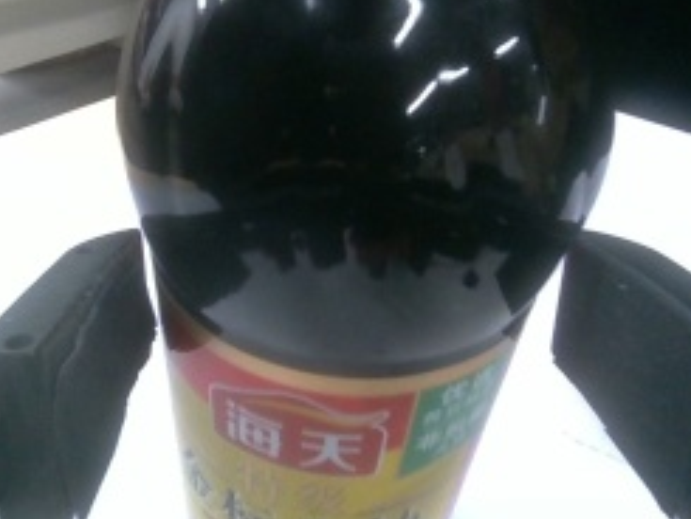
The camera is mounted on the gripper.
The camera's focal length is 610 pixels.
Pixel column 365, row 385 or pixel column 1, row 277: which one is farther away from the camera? Between pixel column 365, row 385 and pixel column 1, row 277, the one lying at greater depth is pixel column 1, row 277.
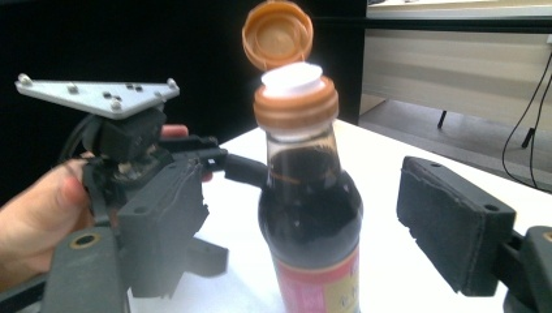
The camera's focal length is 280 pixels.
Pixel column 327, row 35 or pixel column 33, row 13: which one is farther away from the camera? Between pixel column 327, row 35 and pixel column 33, row 13, the one lying at greater depth is pixel column 327, row 35.
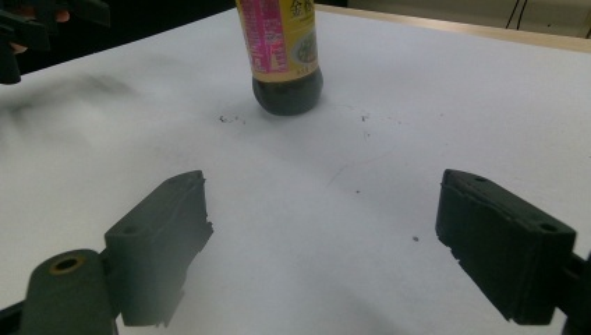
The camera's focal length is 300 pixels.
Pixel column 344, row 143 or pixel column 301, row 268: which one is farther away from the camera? Between pixel column 344, row 143 and pixel column 301, row 268, the one lying at greater depth is pixel column 344, row 143.
